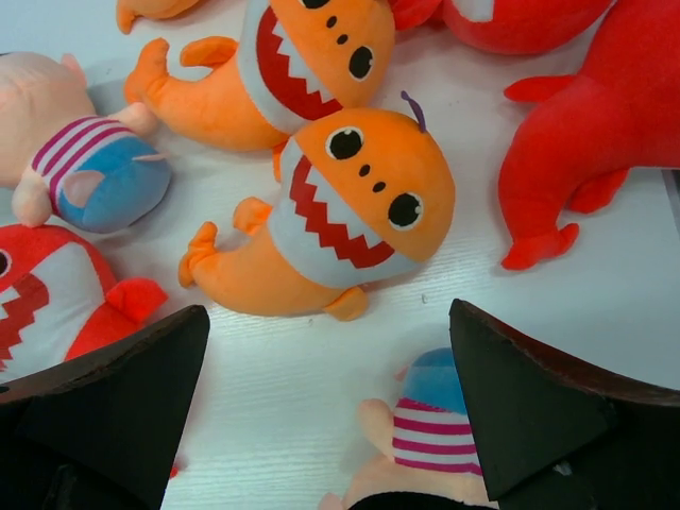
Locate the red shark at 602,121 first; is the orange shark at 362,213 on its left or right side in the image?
left
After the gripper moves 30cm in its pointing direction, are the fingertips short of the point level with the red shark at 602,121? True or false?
false
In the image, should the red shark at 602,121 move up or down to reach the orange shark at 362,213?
down
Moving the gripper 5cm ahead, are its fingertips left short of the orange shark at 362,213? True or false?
true
